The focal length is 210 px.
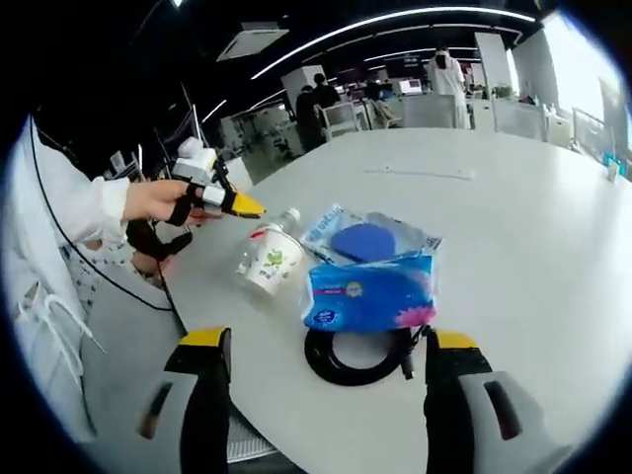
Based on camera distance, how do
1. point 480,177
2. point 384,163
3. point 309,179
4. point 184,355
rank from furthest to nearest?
1. point 309,179
2. point 384,163
3. point 480,177
4. point 184,355

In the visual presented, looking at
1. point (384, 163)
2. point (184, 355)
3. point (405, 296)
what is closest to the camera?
point (184, 355)

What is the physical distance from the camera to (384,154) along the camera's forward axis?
0.63 meters

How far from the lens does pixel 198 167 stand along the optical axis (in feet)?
0.90

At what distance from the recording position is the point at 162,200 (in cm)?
25.6

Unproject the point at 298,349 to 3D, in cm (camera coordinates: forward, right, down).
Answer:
(21.1, -2.9, 12.3)

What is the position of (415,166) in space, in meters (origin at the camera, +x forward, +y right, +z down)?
(0.496, 0.243, -0.197)

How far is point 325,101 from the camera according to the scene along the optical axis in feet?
9.29

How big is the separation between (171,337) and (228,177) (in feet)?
6.40

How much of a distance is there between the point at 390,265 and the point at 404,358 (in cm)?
9.4

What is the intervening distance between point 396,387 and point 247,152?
5.57m

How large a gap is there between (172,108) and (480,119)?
5.91 meters

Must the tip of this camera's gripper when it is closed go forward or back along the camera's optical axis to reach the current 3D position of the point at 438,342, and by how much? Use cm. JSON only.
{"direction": "back", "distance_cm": 4.1}

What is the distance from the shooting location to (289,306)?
266 mm

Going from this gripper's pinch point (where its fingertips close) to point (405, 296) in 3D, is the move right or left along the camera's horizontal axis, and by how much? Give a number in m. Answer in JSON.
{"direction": "right", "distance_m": 0.065}

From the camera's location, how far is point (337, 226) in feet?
1.19

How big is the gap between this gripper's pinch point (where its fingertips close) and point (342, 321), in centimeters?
6.5

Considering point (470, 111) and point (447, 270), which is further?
point (470, 111)

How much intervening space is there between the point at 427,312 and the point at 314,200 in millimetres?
390

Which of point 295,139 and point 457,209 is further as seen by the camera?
point 295,139

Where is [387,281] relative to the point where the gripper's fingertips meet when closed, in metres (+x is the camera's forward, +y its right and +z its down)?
(0.069, 0.051, -0.014)

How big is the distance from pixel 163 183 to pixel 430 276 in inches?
14.99

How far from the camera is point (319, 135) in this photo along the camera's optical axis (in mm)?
3274

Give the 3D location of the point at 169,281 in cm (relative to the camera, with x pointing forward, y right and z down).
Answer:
(42.0, -40.1, 10.9)

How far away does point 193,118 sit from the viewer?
48.3 centimetres

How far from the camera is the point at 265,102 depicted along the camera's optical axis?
4.42 meters

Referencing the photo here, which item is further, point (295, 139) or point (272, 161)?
point (272, 161)
